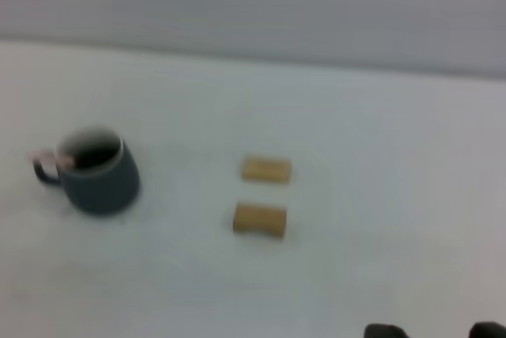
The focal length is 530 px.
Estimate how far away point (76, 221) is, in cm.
66.3
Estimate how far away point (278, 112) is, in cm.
77.4
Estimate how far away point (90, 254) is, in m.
0.634
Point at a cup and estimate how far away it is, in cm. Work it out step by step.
Pixel: (97, 169)
Endpoints: (68, 136), (110, 213)
Size in the image = sqrt((110 - 68)^2 + (213 - 136)^2) = 88 px
Actual size: about 10.4 cm
Depth = focal length * actual size / size in the image = 530 * 10.4 / 88 = 62.6 cm
